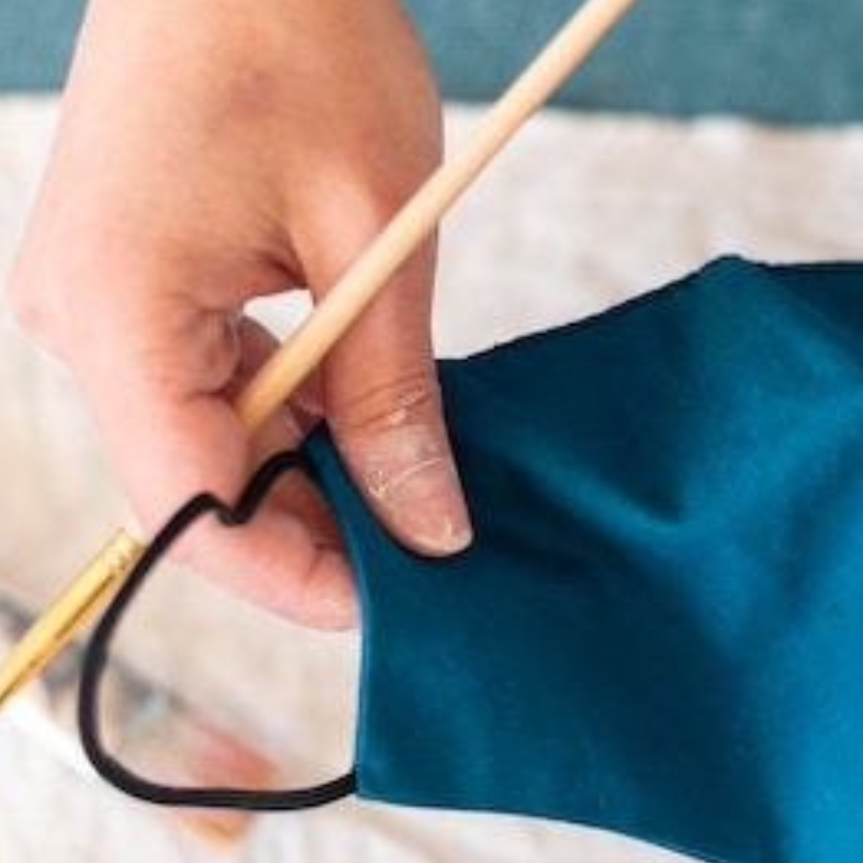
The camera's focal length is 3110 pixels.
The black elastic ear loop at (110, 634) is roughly 56 mm across.
